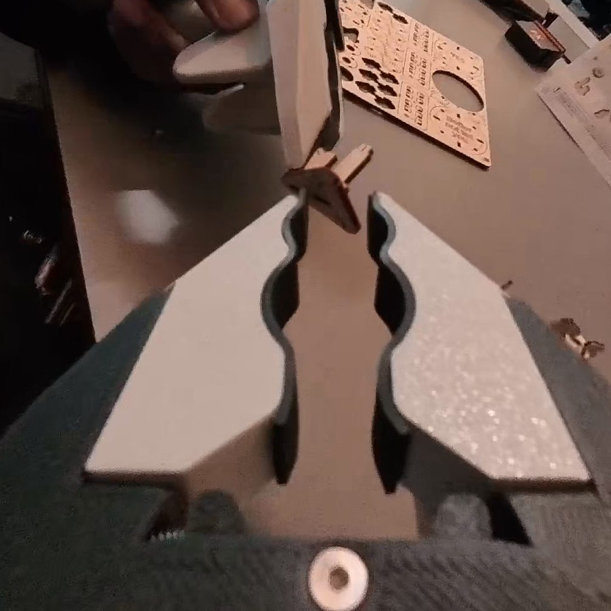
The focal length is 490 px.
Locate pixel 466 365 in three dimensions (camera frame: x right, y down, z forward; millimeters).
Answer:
(26, 9, 79)

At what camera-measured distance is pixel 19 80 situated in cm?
100.0

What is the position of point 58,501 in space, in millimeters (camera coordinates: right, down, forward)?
(-30, 23, 67)

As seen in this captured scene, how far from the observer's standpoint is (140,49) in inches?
8.39

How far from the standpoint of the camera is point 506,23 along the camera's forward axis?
54.6 centimetres

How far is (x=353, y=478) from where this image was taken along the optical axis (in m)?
0.200

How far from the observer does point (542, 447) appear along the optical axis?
0.222ft

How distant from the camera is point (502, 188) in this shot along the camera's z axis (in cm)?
34.9

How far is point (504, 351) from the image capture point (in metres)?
0.081

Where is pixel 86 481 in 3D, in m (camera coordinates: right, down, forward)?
(-0.027, 0.021, 0.069)

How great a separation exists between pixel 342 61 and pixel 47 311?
0.266 m

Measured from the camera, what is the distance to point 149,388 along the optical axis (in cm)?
7.9

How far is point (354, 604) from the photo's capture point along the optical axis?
0.181 feet
